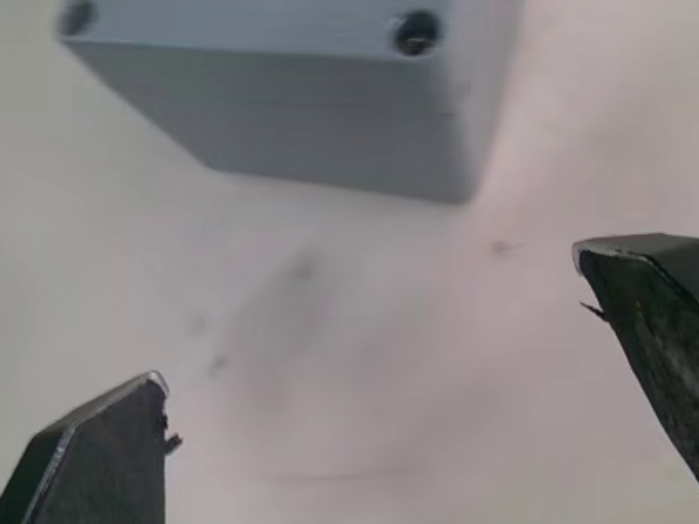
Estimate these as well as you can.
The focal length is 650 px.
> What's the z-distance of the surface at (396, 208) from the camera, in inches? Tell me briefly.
The distance from the camera to the surface at (396, 208) is 5.8in.
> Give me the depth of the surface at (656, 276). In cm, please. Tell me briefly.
The camera sees the surface at (656, 276) at a depth of 8.0cm.
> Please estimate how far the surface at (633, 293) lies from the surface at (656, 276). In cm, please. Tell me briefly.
The distance from the surface at (633, 293) to the surface at (656, 276) is 0.7cm.
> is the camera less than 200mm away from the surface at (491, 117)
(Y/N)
Y.
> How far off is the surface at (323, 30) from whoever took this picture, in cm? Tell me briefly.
In this image, the depth of the surface at (323, 30) is roughly 9.9cm.
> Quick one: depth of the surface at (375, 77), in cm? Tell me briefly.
In camera coordinates, the surface at (375, 77) has a depth of 10.2cm.
